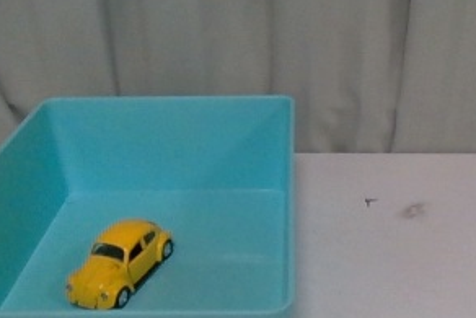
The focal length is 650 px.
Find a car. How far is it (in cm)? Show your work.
Position in the image: (126, 255)
Edges: (93, 243), (138, 284)
Apparent size = sqrt((138 - 93)^2 + (284 - 243)^2) = 61 px
Real size: about 4.7 cm
Depth = focal length * real size / apparent size = 650 * 4.7 / 61 = 50.1 cm
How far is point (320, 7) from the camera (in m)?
0.606
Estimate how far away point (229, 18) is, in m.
0.613
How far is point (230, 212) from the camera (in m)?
0.616
